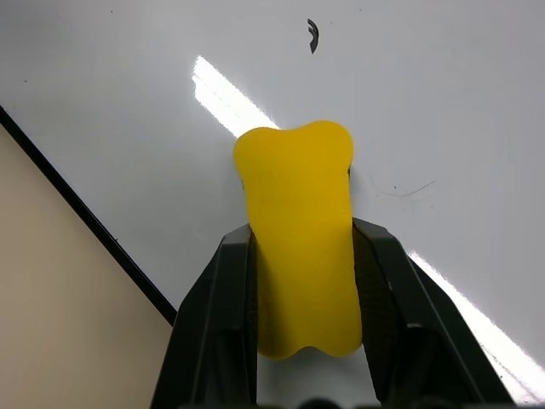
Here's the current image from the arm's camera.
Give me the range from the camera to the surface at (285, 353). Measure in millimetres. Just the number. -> 87
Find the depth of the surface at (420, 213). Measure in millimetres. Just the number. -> 117
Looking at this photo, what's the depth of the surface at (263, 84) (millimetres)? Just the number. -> 131
